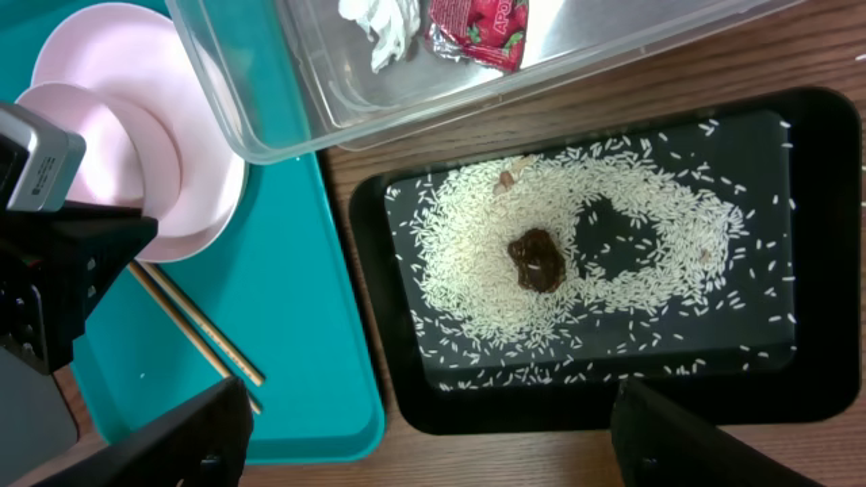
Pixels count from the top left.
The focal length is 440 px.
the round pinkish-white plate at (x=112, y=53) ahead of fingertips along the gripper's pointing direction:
10.9 in
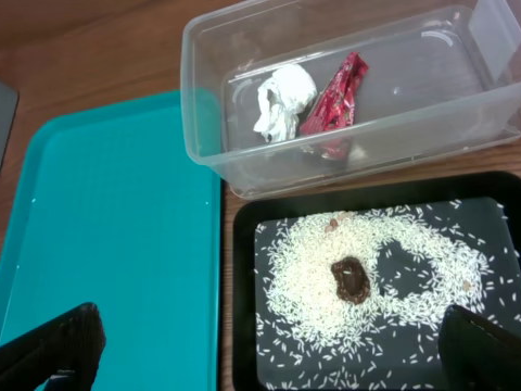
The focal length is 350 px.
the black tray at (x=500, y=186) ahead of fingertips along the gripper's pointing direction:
8.8 in
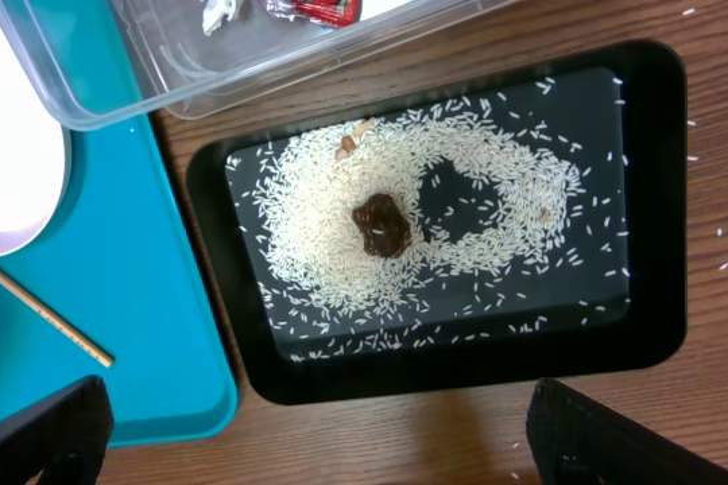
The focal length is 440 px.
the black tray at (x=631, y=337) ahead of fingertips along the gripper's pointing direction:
6.4 in
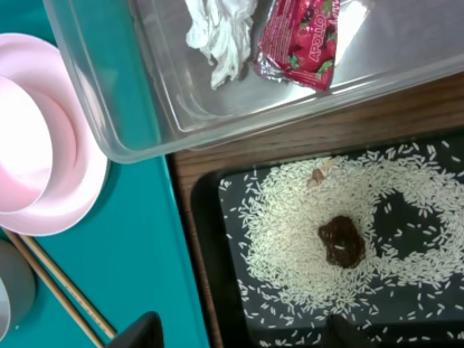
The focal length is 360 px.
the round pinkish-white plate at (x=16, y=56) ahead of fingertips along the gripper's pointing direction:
11.1 in
